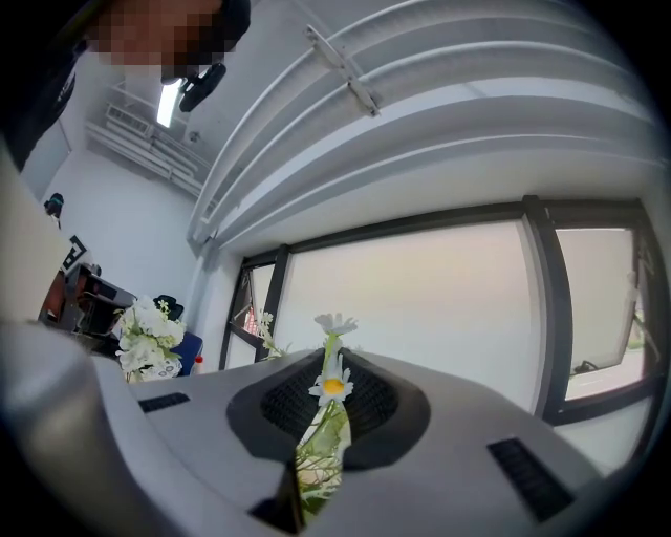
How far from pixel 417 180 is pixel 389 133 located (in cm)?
26.2

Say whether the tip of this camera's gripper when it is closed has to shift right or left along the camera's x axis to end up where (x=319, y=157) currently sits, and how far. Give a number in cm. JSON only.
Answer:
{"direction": "left", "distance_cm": 8.1}

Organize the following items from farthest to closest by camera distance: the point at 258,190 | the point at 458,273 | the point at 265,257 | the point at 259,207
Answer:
the point at 265,257, the point at 259,207, the point at 258,190, the point at 458,273

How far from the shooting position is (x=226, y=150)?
2.161ft

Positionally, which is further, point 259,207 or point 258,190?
point 259,207

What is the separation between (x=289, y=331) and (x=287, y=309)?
171mm

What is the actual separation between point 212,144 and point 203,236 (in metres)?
1.287

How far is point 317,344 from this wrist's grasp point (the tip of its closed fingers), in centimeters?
90.3

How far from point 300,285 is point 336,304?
0.370 metres

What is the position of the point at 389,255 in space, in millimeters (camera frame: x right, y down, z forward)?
(288, -74, 822)

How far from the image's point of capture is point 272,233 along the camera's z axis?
1153mm

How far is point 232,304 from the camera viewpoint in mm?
1639

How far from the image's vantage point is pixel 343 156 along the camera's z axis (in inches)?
27.88

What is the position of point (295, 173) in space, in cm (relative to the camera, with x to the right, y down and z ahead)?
(-24.4, -57.5, 85.2)

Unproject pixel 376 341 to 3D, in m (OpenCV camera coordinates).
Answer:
(0.199, 0.350, 0.713)

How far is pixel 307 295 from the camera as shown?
108.9 cm

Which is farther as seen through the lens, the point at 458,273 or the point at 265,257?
the point at 265,257

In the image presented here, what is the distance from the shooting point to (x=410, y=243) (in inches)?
30.25

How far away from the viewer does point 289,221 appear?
970 mm

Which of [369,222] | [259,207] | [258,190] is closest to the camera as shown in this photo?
[369,222]

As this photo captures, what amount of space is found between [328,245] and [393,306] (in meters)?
0.611

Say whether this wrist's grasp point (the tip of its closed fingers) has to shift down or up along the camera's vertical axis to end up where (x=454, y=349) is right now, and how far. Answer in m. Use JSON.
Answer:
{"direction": "down", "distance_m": 0.273}

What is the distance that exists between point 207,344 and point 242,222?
1390 mm

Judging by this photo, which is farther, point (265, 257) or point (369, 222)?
point (265, 257)

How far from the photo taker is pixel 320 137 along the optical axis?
0.602m

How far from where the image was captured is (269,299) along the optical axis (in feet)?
4.030

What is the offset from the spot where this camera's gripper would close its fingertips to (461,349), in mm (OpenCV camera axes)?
(510, 269, 385)
